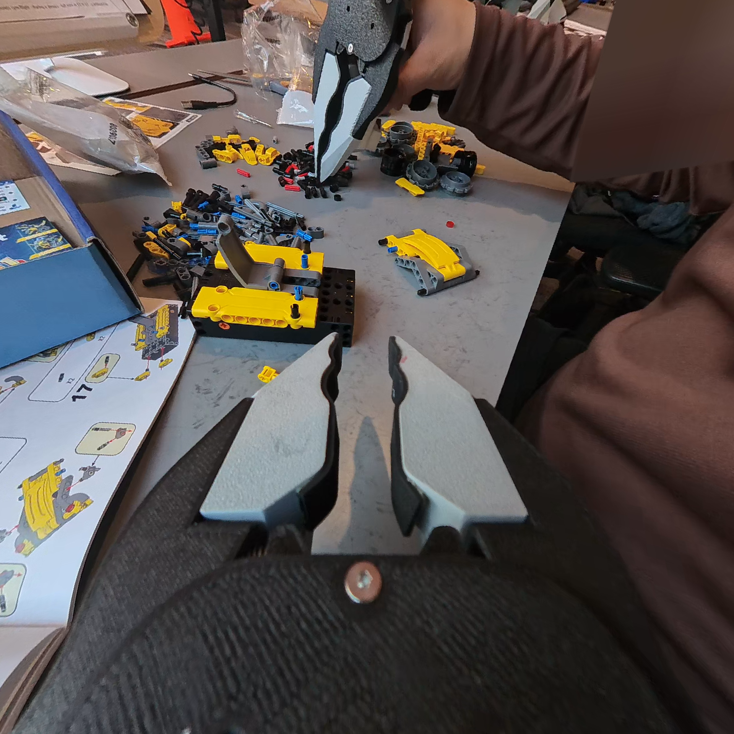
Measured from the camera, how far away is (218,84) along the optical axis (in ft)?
1.600

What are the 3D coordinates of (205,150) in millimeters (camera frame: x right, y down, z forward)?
(-185, -248, 353)

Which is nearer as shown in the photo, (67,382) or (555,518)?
(555,518)

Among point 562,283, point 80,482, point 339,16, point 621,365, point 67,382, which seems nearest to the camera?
point 80,482

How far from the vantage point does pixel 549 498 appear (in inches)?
2.62

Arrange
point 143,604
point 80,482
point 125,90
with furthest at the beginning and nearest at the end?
point 125,90 → point 80,482 → point 143,604

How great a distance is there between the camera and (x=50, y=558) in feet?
0.412

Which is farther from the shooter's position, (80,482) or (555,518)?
(80,482)

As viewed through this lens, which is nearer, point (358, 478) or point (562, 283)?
point (358, 478)

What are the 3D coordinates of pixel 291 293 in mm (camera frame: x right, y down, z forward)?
(-49, -48, 200)

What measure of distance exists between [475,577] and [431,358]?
0.593ft

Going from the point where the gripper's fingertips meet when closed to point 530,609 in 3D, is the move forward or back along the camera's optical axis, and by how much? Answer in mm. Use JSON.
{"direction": "back", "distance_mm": 106}

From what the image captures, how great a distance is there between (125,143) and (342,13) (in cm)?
21.7

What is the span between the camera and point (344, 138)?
0.301m

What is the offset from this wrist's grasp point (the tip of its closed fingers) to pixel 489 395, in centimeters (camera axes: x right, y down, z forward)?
(8.4, 3.5, 5.8)

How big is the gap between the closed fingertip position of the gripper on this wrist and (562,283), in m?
1.310

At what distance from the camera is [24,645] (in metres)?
0.109

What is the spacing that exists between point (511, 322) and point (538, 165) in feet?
0.773

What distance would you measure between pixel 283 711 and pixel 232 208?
34.0 cm

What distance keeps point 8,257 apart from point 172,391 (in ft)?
0.552

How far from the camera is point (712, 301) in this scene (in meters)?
0.184

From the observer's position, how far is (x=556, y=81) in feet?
0.967

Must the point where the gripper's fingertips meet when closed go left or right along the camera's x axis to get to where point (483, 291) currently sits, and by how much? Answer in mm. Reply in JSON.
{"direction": "right", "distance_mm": 104}

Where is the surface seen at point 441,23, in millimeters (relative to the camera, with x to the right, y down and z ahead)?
(65, -300, 269)

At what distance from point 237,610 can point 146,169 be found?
0.371 m

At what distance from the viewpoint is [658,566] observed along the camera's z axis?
0.165 metres

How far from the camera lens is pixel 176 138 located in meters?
0.371
